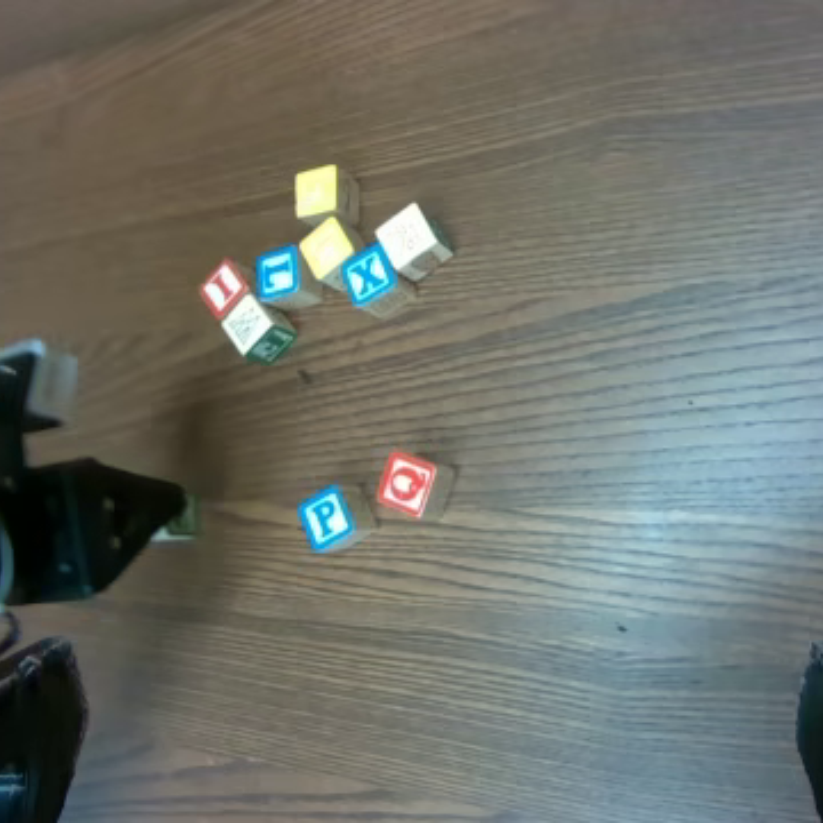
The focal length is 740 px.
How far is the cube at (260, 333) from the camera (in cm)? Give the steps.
Actual span: about 4.2 cm
Edges: (231, 310), (283, 351)
Span in pixels = sqrt((283 - 231)^2 + (351 - 310)^2) = 66 px
Depth = focal length * actual span / span in pixels = 740 * 4.2 / 66 = 47.1 cm
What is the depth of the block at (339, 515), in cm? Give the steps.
Actual span: about 3.8 cm
Edges: (306, 530), (367, 503)
Span in pixels = sqrt((367 - 306)^2 + (530 - 503)^2) = 67 px
Depth = focal length * actual span / span in pixels = 740 * 3.8 / 67 = 42.0 cm
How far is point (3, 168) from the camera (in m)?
0.64
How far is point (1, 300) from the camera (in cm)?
62.0
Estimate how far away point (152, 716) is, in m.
0.50
